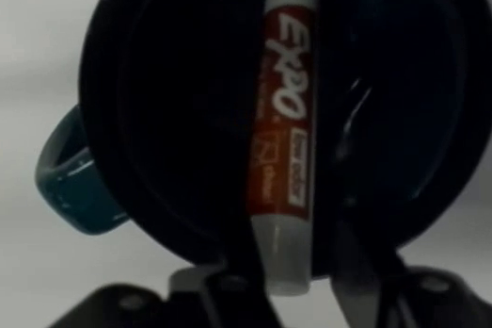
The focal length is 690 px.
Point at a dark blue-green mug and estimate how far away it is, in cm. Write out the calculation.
Location: (144, 155)
Edge pixels: (94, 11), (480, 155)
Span in pixels = sqrt((480 - 94)^2 + (155 - 11)^2) = 412 px
True span ≈ 10.2 cm
Distance from the camera = focal length * true span / span in pixels = 690 * 10.2 / 412 = 17.1 cm
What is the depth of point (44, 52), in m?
0.26
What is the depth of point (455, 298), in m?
0.12
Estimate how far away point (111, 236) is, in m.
0.30
